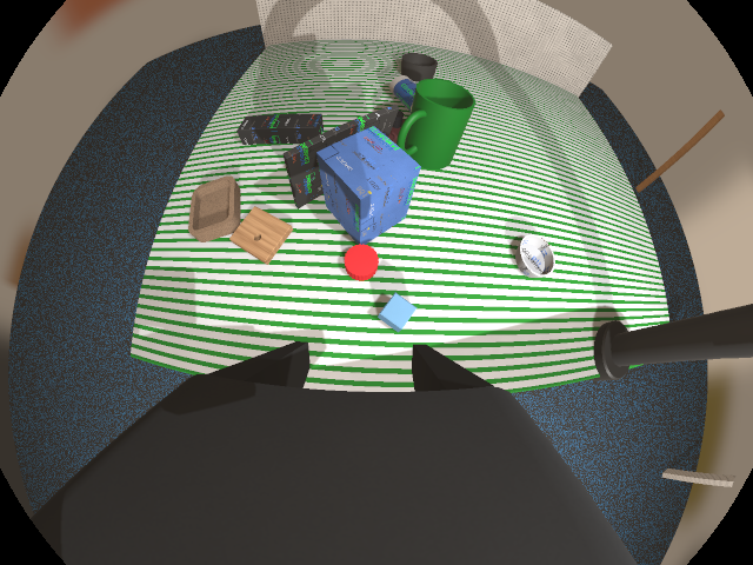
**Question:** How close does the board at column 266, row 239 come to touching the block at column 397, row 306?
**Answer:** approx. 13.9 cm

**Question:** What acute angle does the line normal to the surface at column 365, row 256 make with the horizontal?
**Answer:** approx. 90°

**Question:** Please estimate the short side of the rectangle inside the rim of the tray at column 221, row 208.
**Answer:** approx. 5.6 cm

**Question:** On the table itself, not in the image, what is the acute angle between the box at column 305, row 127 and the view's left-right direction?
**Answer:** approx. 6°

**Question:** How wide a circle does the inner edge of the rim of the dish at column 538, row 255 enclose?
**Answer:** approx. 5.3 cm

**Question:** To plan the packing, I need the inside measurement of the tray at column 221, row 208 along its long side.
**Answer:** approx. 6.9 cm

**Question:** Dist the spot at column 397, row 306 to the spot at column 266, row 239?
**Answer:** approx. 16.8 cm

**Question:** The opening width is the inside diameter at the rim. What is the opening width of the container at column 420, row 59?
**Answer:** approx. 6.6 cm

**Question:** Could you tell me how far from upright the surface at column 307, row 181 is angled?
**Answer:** approx. 11°

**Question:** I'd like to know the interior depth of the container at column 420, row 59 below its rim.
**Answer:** approx. 3.6 cm

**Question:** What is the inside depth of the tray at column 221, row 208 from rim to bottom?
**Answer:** approx. 1.5 cm

